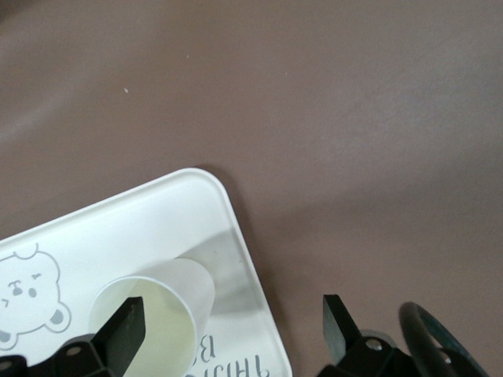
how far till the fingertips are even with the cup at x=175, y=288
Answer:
I'd say 0.032 meters.
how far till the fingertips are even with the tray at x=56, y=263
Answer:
I'd say 0.126 meters.
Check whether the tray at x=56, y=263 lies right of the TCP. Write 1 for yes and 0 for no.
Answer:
0
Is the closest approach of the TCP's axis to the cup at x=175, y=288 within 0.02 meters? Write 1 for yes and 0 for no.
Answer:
0
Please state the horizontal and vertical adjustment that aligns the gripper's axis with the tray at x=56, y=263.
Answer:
You'd move 0.178 meters to the left and 0.026 meters down.
